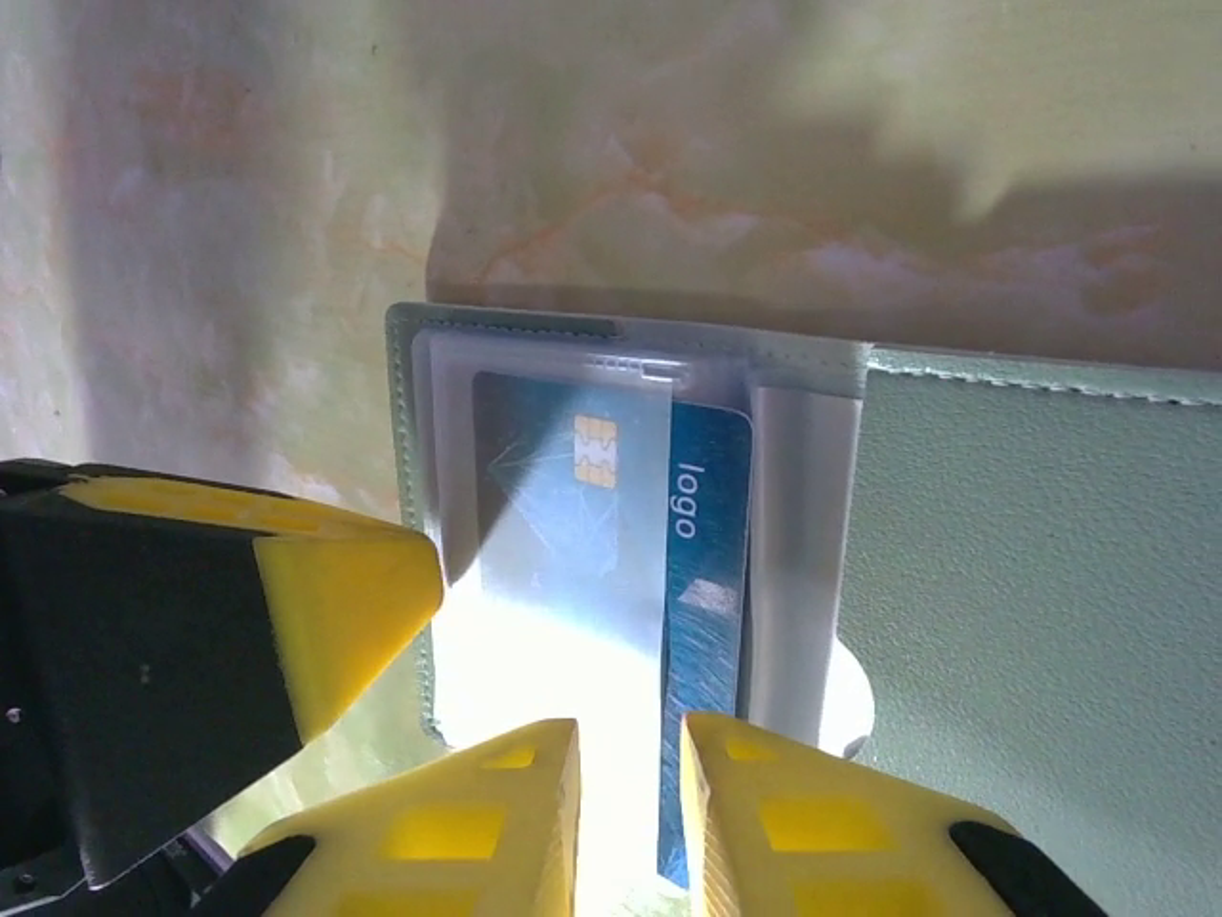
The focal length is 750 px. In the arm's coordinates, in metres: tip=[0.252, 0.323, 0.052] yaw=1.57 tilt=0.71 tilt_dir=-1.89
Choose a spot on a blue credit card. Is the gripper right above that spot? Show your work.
Blue credit card: pixel (711, 438)
Where the gripper would land: (744, 662)
Gap right in the image ≈ -0.005 m
Gap up in the image ≈ 0.035 m
Image right, in the arm's axes = (cos(yaw), sin(yaw)) = (cos(1.57), sin(1.57)) = (0.001, 1.000)
Image up, in the arm's axes = (-sin(yaw), cos(yaw)) = (-1.000, 0.001)
Move = gap right · image right + gap up · image up = -0.005 · (0.001, 1.000) + 0.035 · (-1.000, 0.001) = (-0.035, -0.005) m
Goal = tip + move = (0.252, 0.323) + (-0.035, -0.005) = (0.217, 0.318) m
Length of the move = √((-0.035)² + (-0.005)²) = 0.035 m
Lined up (within 0.02 m)? 0.035 ≥ 0.02, so no
